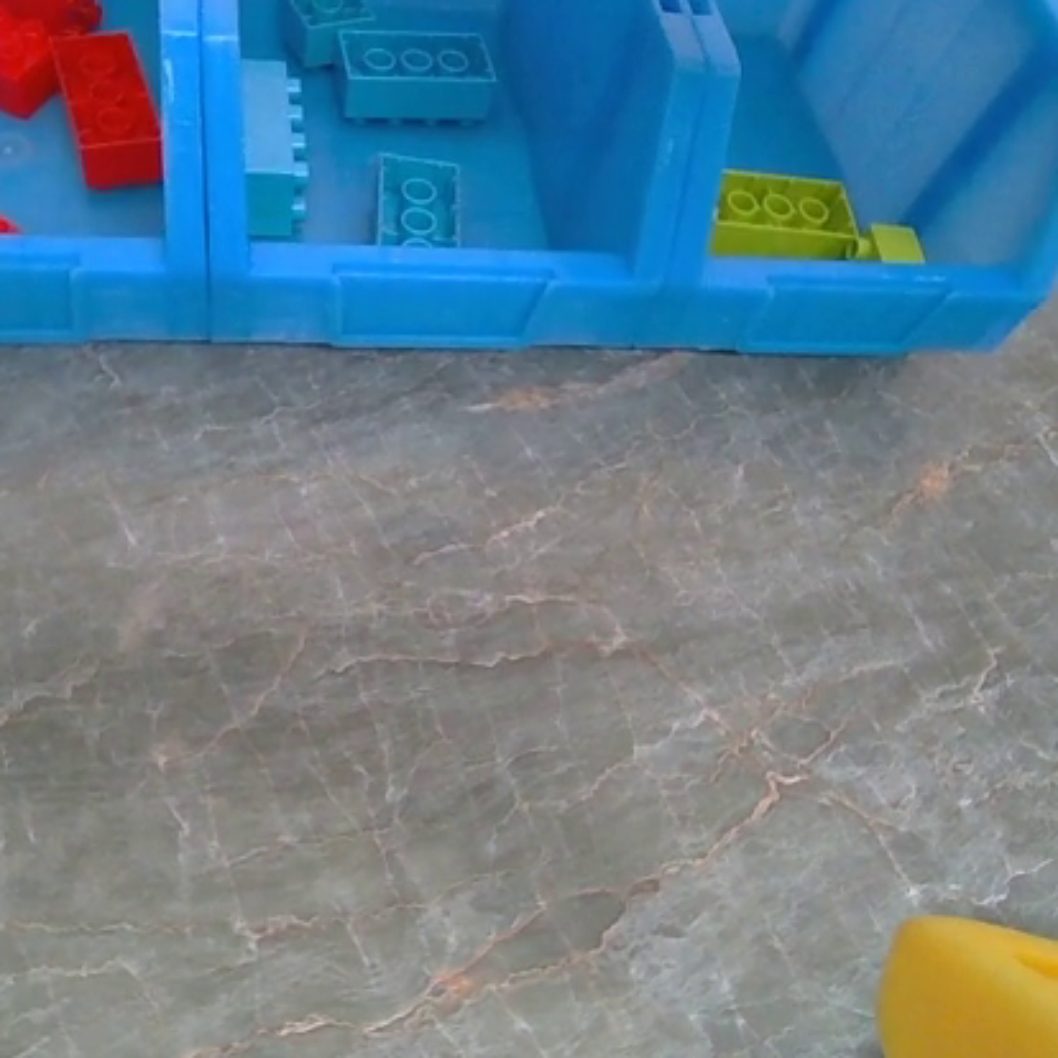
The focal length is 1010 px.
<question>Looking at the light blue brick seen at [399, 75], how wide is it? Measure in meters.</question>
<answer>about 0.039 m</answer>
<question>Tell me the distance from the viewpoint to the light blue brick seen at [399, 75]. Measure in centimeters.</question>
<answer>about 42.6 cm</answer>
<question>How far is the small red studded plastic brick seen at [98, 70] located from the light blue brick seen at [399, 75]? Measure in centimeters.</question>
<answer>about 12.4 cm</answer>
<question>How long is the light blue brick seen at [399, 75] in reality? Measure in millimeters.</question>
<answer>about 68 mm</answer>
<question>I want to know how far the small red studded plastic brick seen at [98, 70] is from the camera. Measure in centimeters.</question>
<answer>about 39.4 cm</answer>
